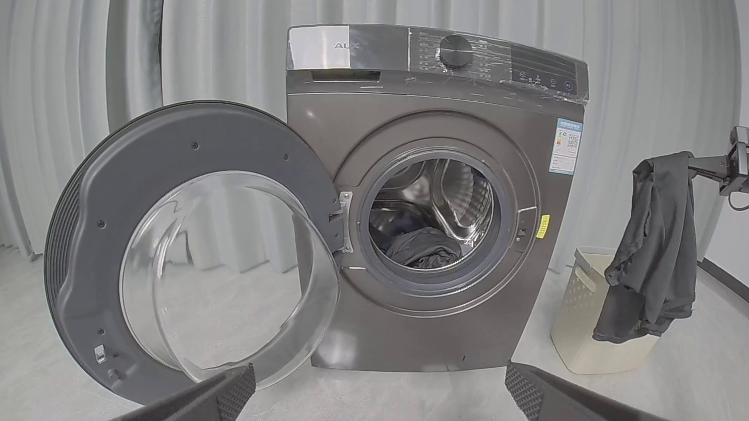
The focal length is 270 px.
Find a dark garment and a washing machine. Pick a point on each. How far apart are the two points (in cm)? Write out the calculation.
Dark garment: at (424, 249), depth: about 67.5 cm
Washing machine: at (414, 174), depth: about 77.5 cm
Difference in the image plane: about 21.3 cm
Depth difference = 77.5 - 67.5 = 10.0 cm
Straight-line distance = sqrt(difference in the image plane^2 + depth difference^2) = sqrt(21.3^2 + 10.0^2) = 23.5 cm
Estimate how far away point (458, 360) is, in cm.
69.7
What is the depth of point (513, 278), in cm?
58.6
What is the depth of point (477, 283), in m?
0.595
